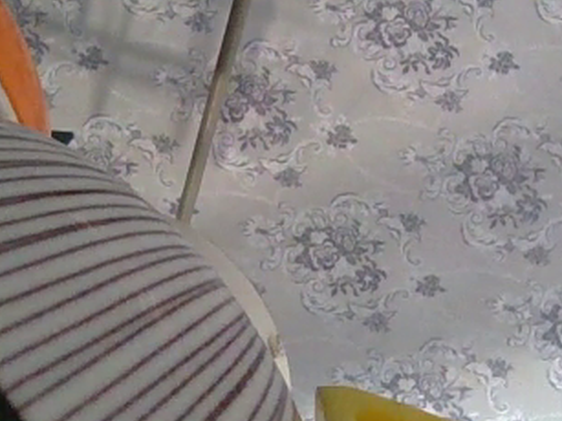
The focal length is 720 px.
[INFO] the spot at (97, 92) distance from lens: 35.1 centimeters
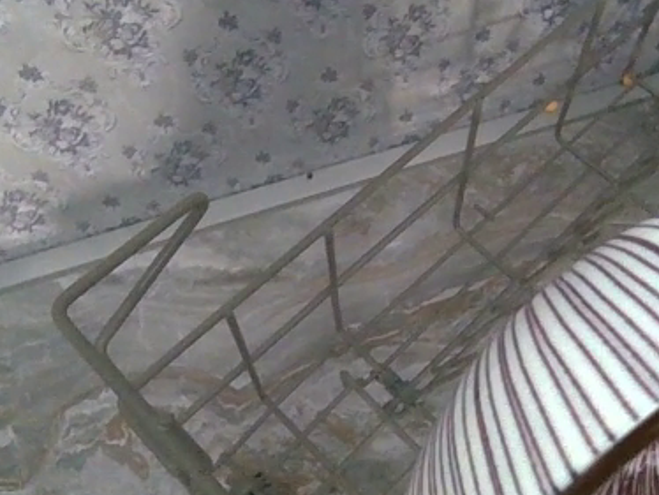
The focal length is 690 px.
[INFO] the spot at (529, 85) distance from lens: 56.5 centimeters
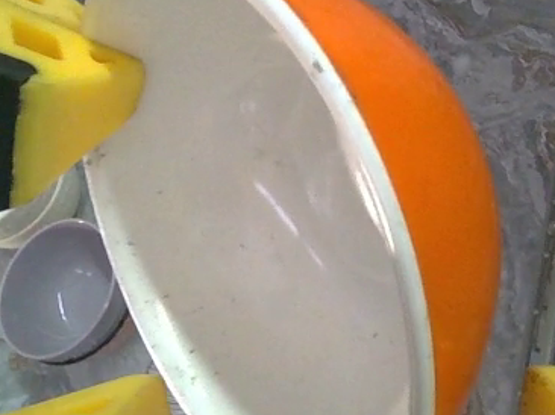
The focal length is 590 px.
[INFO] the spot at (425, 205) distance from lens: 7.6 centimeters
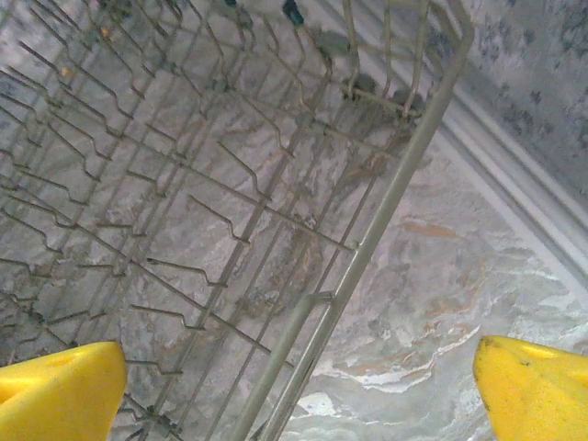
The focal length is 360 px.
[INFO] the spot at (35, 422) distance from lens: 6.4 centimeters
